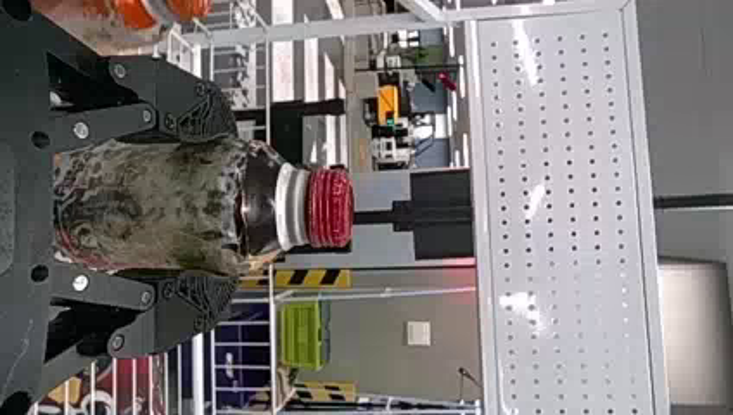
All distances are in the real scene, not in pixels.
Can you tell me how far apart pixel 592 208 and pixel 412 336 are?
1743 millimetres

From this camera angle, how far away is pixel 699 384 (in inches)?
71.54

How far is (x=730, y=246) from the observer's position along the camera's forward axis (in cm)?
183.1

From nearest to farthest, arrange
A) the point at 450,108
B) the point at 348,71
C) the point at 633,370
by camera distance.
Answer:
the point at 633,370 < the point at 348,71 < the point at 450,108

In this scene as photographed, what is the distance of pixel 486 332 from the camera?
41.5cm

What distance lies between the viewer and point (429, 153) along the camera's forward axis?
8.325m

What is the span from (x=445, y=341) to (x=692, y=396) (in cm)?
121.1

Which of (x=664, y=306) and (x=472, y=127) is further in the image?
(x=664, y=306)

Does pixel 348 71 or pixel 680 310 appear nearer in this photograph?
pixel 680 310

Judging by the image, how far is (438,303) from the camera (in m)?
1.999

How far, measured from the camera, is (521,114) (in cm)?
42.5

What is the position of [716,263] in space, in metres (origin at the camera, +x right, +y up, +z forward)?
(1.738, -0.287, 1.843)

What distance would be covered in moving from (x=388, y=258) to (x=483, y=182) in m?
1.743

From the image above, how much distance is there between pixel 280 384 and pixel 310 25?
1738 mm

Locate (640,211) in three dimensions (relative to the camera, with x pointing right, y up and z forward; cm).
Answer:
(30.1, -0.6, 40.8)

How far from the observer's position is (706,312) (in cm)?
183.0

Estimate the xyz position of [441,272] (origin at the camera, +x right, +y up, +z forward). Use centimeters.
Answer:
(41.0, -36.3, 205.0)

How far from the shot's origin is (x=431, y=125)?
8.340 metres

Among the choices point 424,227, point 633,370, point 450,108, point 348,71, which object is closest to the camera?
point 633,370

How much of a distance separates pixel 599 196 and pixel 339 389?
1.920m

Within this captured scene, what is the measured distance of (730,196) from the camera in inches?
46.41

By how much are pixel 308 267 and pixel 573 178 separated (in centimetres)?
189.3

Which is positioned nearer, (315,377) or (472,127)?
(472,127)
